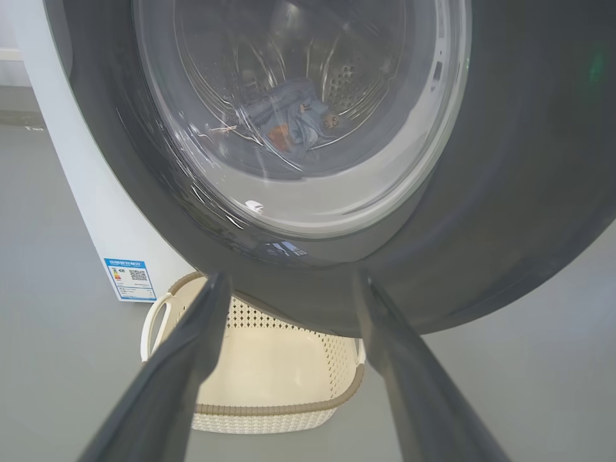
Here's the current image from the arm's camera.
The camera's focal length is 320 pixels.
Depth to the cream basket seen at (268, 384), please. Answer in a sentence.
The estimated depth of the cream basket seen at (268, 384) from the camera is 51 cm.
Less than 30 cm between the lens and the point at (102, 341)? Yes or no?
No
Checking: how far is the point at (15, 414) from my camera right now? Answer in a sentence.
The point at (15, 414) lies at roughly 42 cm from the camera.
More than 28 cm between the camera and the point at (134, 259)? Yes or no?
Yes
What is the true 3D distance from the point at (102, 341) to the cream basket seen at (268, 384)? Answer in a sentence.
The estimated distance from the cream basket seen at (268, 384) to the point at (102, 341) is 29 cm.
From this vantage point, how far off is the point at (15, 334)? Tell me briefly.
The point at (15, 334) is at a depth of 51 cm.
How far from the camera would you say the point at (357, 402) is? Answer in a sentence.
The z-distance from the camera to the point at (357, 402) is 50 cm.
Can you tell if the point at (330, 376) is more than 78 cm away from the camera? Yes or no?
No
